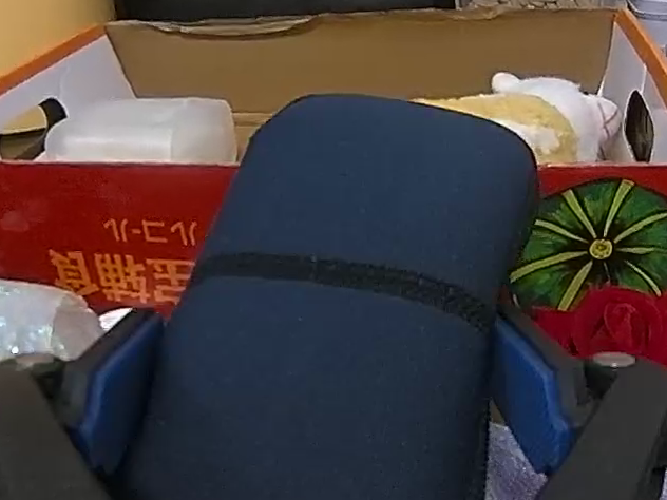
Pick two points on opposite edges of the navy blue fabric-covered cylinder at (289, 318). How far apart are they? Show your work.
Real span: about 4.8 cm
Opposite edges: (182, 298), (488, 356)
Span in the image = sqrt((488 - 182)^2 + (356 - 298)^2) = 311 px
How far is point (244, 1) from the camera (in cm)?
59.7
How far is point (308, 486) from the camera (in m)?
0.099
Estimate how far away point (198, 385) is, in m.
0.109
